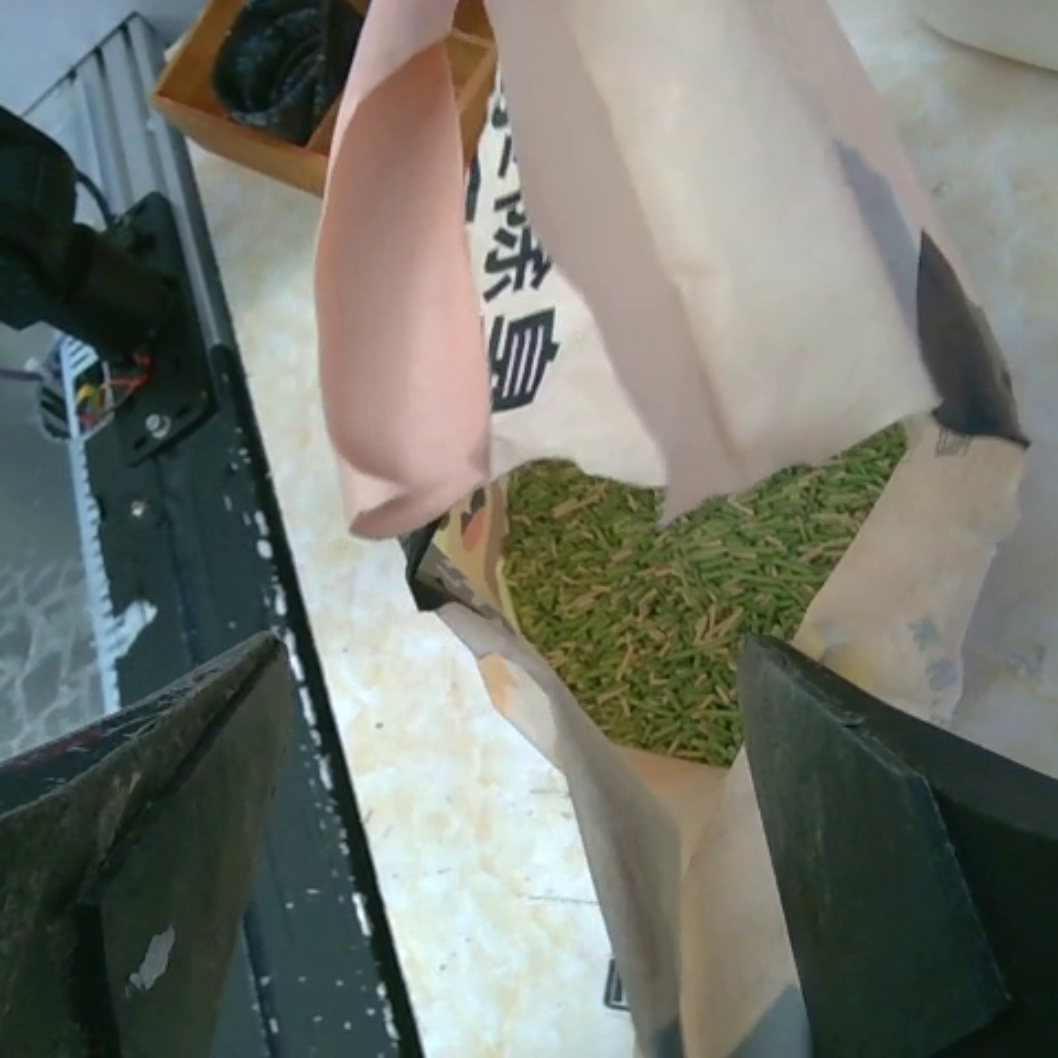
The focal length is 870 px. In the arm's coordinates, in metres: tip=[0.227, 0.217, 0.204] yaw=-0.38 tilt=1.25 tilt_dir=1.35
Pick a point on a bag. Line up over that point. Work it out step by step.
Bag: at (514, 340)
Where the gripper would land: (751, 751)
Gap right in the picture ≈ 0.005 m (as if seen from straight overhead; perspective puts the point's pixel left of the landing spot)
Gap up in the picture ≈ 0.053 m
Picture right, in the arm's axes = (cos(yaw), sin(yaw)) = (cos(-0.38), sin(-0.38)) = (0.929, -0.371)
Picture up, in the arm's axes = (-sin(yaw), cos(yaw)) = (0.371, 0.929)
Move = gap right × picture right + gap up × picture up = 0.005 × (0.929, -0.371) + 0.053 × (0.371, 0.929) = (0.024, 0.047) m
Goal = tip + move = (0.227, 0.217) + (0.024, 0.047) = (0.251, 0.264) m
Length of the move = √(0.024² + 0.047²) = 0.053 m
Lined up before the move (within 0.02 m)? 0.053 ≥ 0.02, so no
